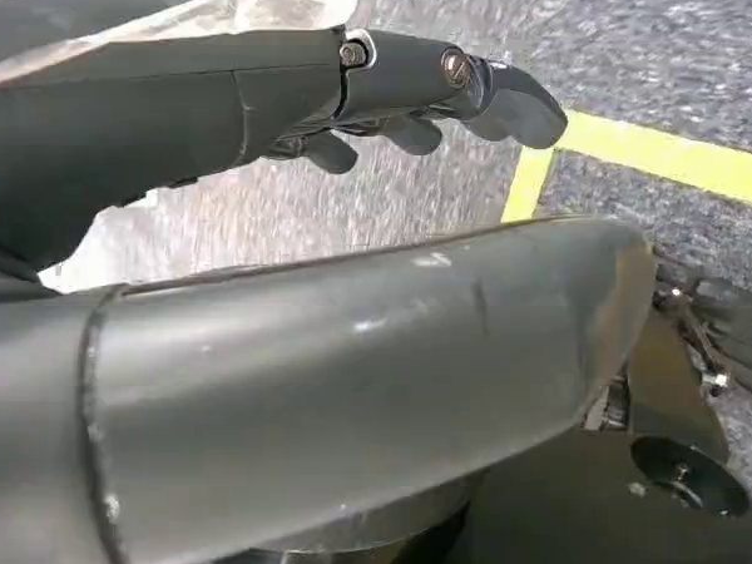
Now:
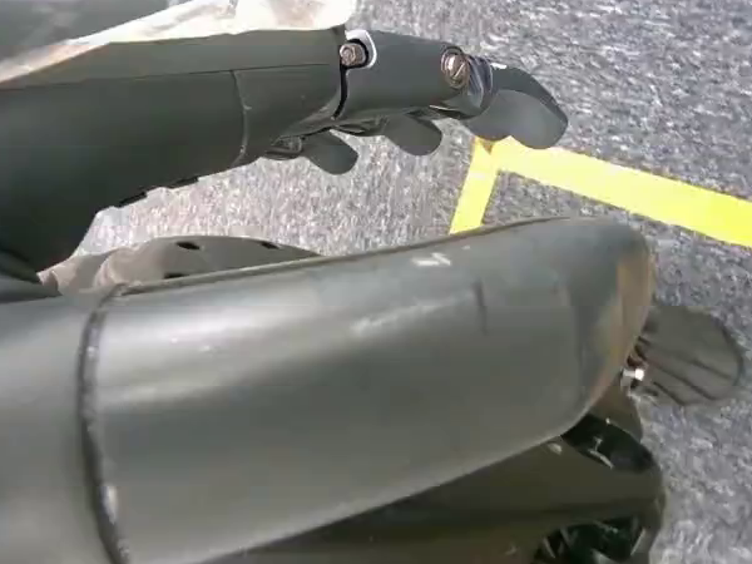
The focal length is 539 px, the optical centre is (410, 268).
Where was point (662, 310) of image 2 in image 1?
[739, 296]
